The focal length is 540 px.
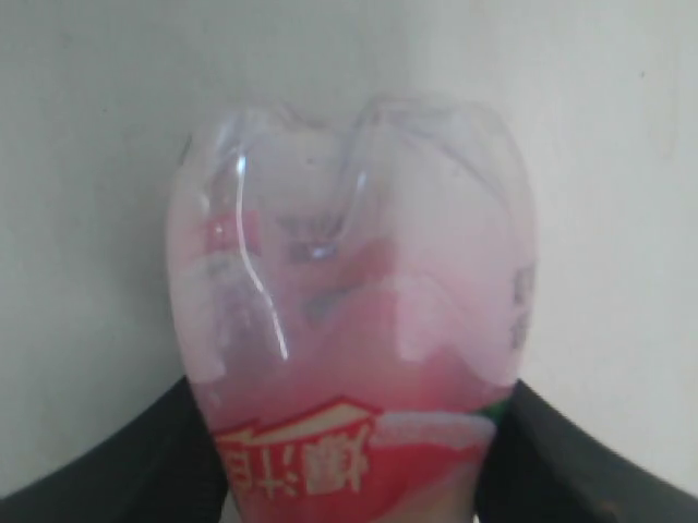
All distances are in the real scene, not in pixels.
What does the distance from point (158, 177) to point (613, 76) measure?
12.4 cm

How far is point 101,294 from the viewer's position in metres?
0.133

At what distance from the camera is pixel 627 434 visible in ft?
0.563

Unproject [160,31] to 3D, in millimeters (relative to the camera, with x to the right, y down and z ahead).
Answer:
(-43, -48, 125)

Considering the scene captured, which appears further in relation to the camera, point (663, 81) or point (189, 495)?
point (663, 81)

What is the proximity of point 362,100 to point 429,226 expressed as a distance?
0.036 metres

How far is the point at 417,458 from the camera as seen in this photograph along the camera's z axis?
0.075 m

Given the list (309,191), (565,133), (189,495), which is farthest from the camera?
(565,133)

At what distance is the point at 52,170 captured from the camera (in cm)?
12.6

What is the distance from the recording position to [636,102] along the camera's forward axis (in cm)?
15.2

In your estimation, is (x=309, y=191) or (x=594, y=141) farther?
(x=594, y=141)

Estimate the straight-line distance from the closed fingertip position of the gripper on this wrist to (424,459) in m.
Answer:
0.045

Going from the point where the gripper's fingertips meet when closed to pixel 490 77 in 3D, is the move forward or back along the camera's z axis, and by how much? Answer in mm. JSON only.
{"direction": "forward", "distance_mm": 22}

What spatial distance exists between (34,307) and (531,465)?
0.382 ft

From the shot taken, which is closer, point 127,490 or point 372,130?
point 127,490

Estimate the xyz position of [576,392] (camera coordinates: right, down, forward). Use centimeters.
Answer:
(7.0, 4.7, 16.5)

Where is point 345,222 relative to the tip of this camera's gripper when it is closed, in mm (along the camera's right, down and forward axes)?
(-2, -38, 8)

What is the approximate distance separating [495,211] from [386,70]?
47 millimetres

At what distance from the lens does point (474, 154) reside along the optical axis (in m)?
0.140

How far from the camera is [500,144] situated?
0.141 m

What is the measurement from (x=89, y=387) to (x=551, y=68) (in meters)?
0.146

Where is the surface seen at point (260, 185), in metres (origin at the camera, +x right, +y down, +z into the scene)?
(-0.021, -0.013, 0.126)

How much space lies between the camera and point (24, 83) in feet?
0.400

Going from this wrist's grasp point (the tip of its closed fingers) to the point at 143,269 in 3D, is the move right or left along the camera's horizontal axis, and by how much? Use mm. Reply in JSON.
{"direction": "left", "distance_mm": 52}

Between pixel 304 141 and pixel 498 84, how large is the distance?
0.055 metres

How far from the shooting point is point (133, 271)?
0.438 ft

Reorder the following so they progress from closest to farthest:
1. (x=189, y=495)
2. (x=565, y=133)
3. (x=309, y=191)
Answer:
(x=189, y=495), (x=309, y=191), (x=565, y=133)
